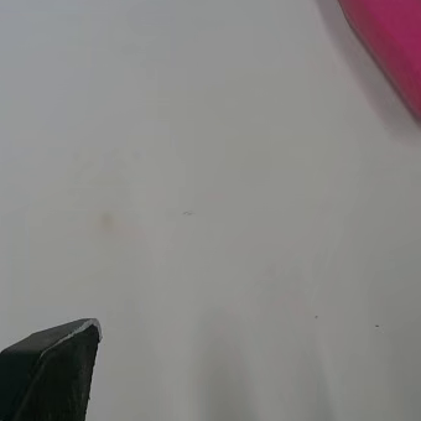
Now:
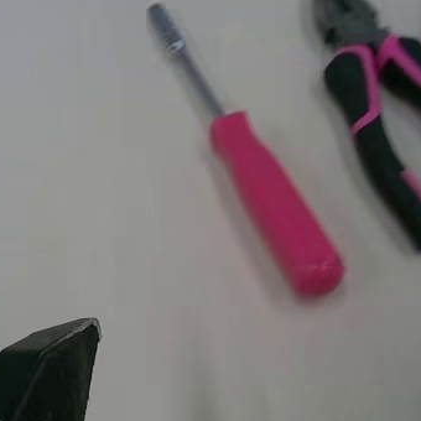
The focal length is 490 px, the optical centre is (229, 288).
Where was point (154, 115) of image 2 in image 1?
out of view
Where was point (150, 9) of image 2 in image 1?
out of view
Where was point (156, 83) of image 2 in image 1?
out of view
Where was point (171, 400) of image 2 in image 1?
[279, 226]
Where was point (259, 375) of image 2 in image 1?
[371, 200]
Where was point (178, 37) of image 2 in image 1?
out of view
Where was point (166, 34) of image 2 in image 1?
out of view
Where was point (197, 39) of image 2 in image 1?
out of view
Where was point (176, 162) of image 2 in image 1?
out of view
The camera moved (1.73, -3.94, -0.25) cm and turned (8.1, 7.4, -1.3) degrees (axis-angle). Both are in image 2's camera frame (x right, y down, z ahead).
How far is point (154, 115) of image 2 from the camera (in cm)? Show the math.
Match in image 1: out of view, so can't triangulate
Depth by eye ≈ 23.2 cm
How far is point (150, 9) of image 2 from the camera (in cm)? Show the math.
Match in image 1: out of view, so can't triangulate
Depth by eye ≈ 26.0 cm
